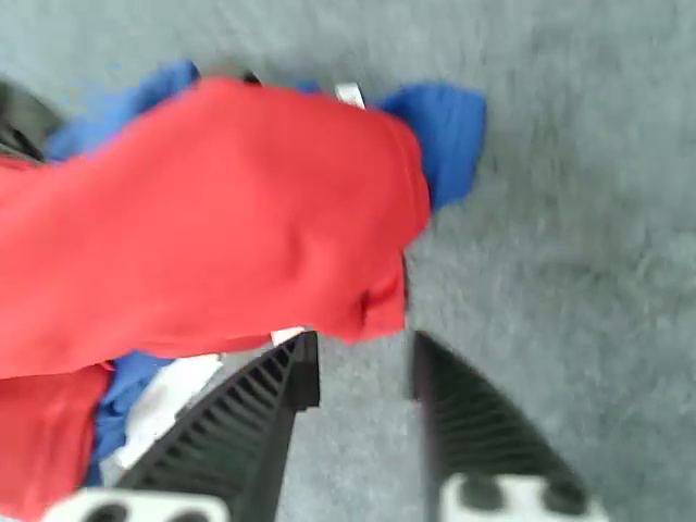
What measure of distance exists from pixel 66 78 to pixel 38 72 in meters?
0.023

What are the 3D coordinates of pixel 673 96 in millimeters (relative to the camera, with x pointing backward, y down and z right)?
(-262, -88, 175)

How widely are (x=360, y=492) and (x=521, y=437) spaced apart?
0.215 metres

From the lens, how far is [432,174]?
0.855 ft

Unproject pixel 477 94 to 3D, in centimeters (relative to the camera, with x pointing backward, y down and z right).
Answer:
(-26.8, -9.1, 7.2)

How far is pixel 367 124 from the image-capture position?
8.61 inches

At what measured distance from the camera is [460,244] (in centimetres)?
27.5

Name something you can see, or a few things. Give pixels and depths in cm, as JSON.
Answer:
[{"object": "blue shirt", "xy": [442, 125], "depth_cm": 26.7}, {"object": "red shirt", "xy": [218, 228], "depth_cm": 18.8}]

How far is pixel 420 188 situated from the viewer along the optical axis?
23.7cm

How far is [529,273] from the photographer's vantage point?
269 millimetres

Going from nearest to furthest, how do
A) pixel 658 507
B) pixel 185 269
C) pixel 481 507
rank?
pixel 481 507 → pixel 185 269 → pixel 658 507

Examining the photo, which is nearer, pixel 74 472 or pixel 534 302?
pixel 74 472

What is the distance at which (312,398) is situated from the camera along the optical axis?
12.5 cm

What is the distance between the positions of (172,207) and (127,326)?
1.91 inches

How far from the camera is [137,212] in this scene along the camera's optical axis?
0.176 meters

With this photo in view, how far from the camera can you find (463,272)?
274 millimetres

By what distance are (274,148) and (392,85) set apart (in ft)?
0.412

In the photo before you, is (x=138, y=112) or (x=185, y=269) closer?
(x=185, y=269)
